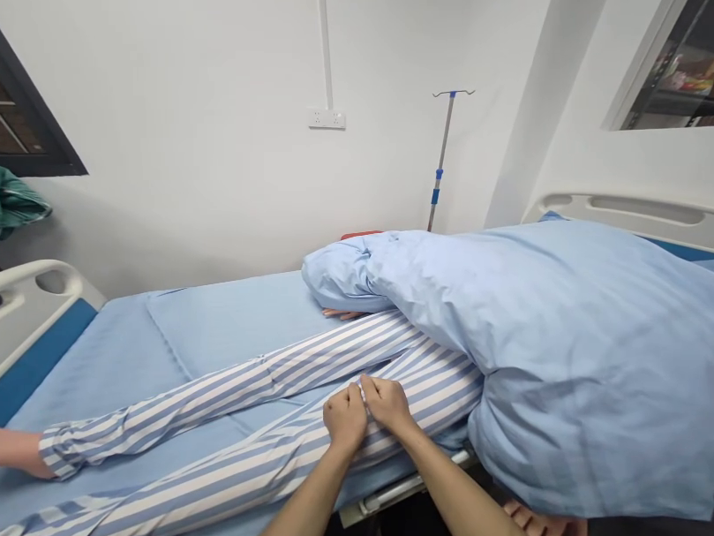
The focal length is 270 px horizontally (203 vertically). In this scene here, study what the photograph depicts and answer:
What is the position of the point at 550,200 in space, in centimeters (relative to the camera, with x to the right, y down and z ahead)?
(105.1, -48.4, 145.2)

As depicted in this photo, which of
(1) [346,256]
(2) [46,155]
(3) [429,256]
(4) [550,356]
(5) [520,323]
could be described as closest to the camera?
(4) [550,356]

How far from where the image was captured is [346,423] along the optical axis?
1.291 feet

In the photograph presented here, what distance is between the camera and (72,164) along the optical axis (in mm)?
1101

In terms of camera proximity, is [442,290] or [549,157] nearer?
[442,290]

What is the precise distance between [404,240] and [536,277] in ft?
1.08

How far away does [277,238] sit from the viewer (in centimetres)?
157.8

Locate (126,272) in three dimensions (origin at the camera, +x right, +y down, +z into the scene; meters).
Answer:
(-1.208, 0.036, 1.498)

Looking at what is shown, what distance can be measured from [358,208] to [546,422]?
4.512ft

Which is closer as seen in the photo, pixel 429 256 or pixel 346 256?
pixel 429 256

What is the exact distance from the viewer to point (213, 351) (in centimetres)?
73.1

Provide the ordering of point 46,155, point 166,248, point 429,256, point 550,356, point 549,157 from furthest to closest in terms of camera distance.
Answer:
point 166,248, point 549,157, point 46,155, point 429,256, point 550,356

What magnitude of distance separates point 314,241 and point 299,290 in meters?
0.65

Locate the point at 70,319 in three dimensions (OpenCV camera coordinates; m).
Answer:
(-0.805, 0.192, 0.808)

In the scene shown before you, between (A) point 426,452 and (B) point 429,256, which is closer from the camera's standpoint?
(A) point 426,452

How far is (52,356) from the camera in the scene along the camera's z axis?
715 mm

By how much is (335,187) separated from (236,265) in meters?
0.80

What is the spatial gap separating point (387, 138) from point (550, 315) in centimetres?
135.9

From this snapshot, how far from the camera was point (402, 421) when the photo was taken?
39.6 centimetres

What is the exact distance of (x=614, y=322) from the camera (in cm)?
37.0

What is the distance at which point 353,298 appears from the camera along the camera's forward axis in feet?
2.46

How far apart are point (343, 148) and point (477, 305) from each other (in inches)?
49.60

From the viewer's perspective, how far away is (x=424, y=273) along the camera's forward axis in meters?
0.55
